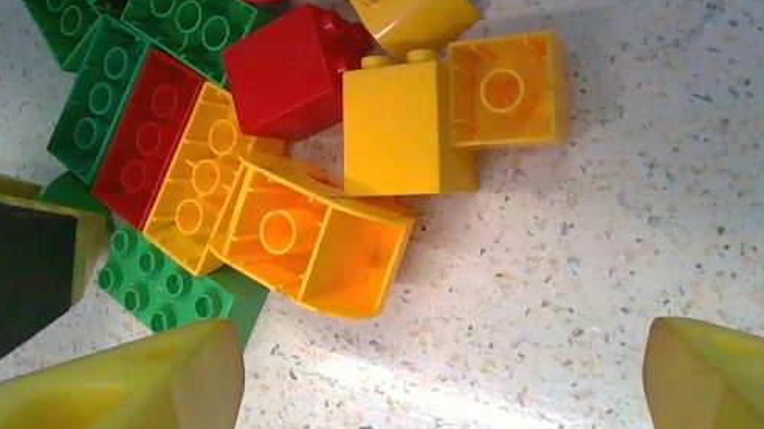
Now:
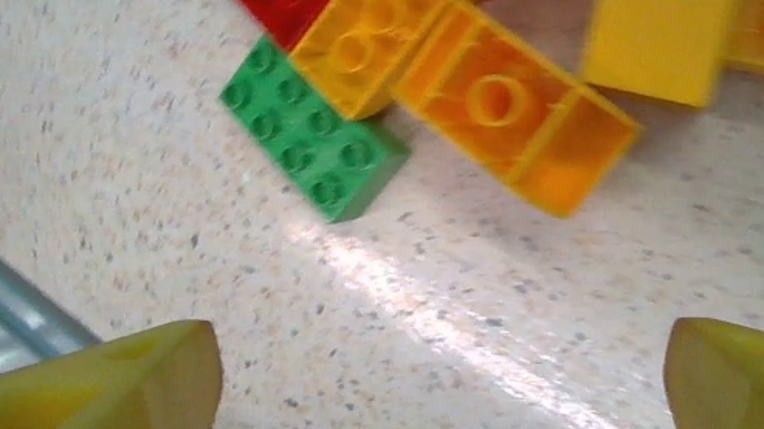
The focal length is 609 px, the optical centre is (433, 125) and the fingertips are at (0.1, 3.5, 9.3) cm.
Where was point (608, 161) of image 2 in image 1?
[391, 258]
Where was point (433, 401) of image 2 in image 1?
out of view
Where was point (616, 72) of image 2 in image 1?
[364, 182]
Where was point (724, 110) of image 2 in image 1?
[495, 185]
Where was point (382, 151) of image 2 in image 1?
[230, 295]
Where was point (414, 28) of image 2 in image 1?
[231, 183]
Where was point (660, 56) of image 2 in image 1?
[396, 160]
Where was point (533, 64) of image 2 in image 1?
[300, 193]
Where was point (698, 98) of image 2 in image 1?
[435, 186]
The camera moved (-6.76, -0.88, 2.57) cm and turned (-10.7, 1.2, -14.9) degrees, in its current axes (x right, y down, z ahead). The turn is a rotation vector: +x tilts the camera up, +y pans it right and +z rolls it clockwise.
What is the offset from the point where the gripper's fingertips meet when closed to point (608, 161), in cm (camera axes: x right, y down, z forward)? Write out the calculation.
Match in image 1: (391, 258)
Lens distortion: small
Without the rotation = (391, 258) rotated by (10.7, -1.2, 14.9) degrees = (362, 127)
Shift in x = 362 - 608 = -246 px
Pixels from centre = 362 - 433 = -71 px
Depth = (focal length * move right - pixels from centre * move ahead) / shift = (609 * (-6.76) - (-71) * 2.57) / (-246) = (-4116.84 - (-182.47)) / (-246) = -3934.37 / (-246) = 16.0 cm
Right of the camera = (x - centre x) * depth / focal length = (608 - 433) * 16.0 / 609 = 4.6 cm
Down from the camera = (y - centre y) * depth / focal length = (161 - 125) * 16.0 / 609 = 0.9 cm
From the fingertips = (right, down, depth) - fingertips = (4.6, 0.9, 16.0) - (0.1, 3.5, 9.3) = (4.5, -2.6, 6.7) cm
Would closing now pinch that exact spot? no
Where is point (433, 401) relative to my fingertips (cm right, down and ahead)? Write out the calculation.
Match in image 1: out of view, so can't triangulate
Depth ≈ 20.1 cm
Right of the camera = (x - centre x) * depth / focal length = (433 - 433) * 20.1 / 609 = 0.0 cm
Down from the camera = (y - centre y) * depth / focal length = (401 - 125) * 20.1 / 609 = 9.1 cm
From the fingertips = (right, down, depth) - fingertips = (0.0, 9.1, 20.1) - (0.1, 3.5, 9.3) = (-0.1, 5.6, 10.8) cm
Would closing now pinch that exact spot? no
